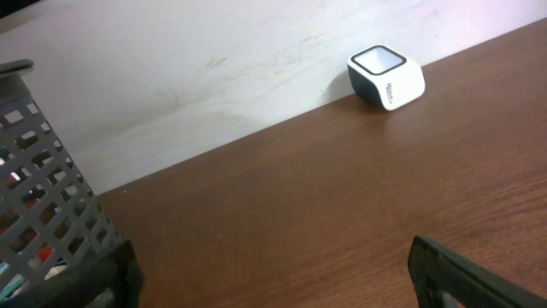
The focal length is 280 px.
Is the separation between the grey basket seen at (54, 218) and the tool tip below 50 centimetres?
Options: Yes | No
Yes
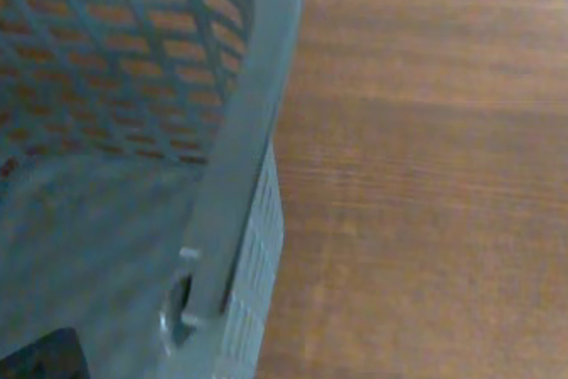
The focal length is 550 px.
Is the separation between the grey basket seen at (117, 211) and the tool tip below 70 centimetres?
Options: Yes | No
Yes
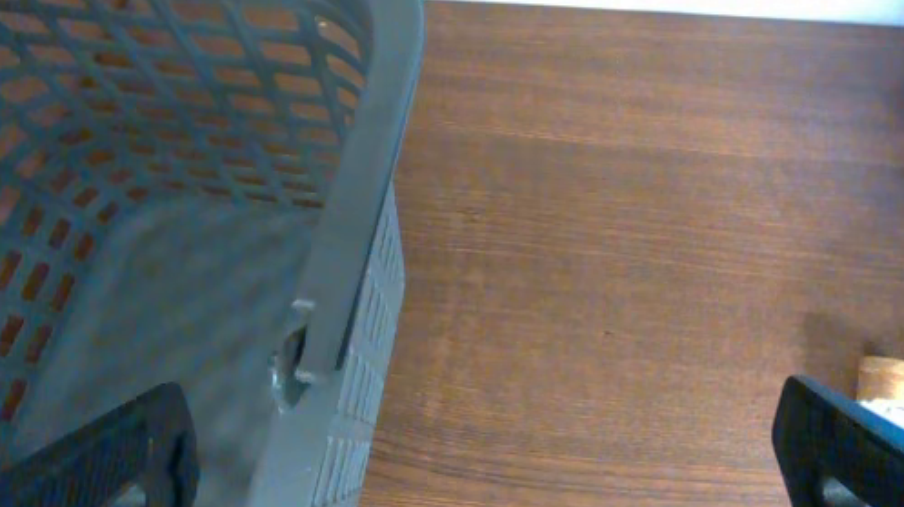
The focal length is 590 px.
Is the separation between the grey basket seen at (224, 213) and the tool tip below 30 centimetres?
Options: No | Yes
No
